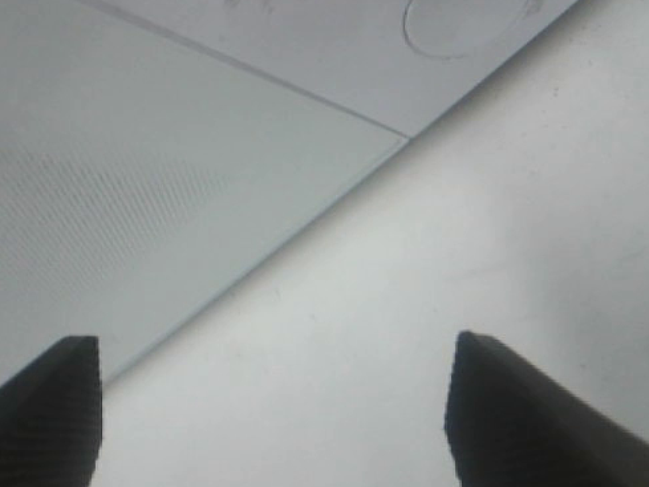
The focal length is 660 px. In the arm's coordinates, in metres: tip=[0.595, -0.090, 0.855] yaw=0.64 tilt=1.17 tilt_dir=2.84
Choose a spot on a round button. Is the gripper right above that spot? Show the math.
Round button: at (474, 1)
Going straight down, the gripper lands at: (573, 434)
Gap right in the image ≈ 0.027 m, after correcting for the viewing angle (in raw pixels, the point is left of the landing spot)
Gap up in the image ≈ 0.098 m
Image right, in the arm's axes = (cos(yaw), sin(yaw)) = (cos(0.64), sin(0.64)) = (0.802, 0.597)
Image up, in the arm's axes = (-sin(yaw), cos(yaw)) = (-0.597, 0.802)
Move = gap right × image right + gap up × image up = 0.027 × (0.802, 0.597) + 0.098 × (-0.597, 0.802) = (-0.037, 0.095) m
New position = tip + move = (0.595, -0.090) + (-0.037, 0.095) = (0.558, 0.005) m
Length of the move = √((-0.037)² + 0.095²) = 0.102 m
Lined up (within 0.02 m)? 0.102 ≥ 0.02, so no
